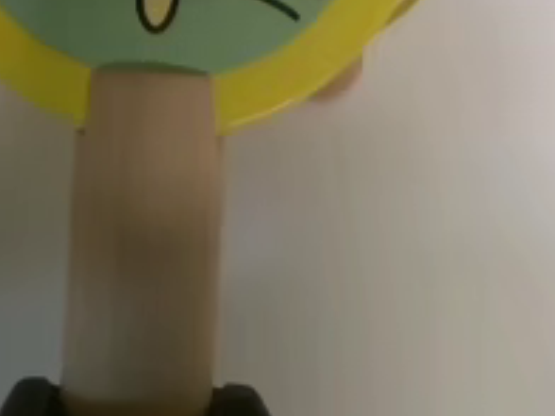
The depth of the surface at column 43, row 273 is 12 cm.
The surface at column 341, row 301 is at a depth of 13 cm.
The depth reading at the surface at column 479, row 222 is 14 cm.
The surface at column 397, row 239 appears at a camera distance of 13 cm.
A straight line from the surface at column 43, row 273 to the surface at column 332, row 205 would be 4 cm long.
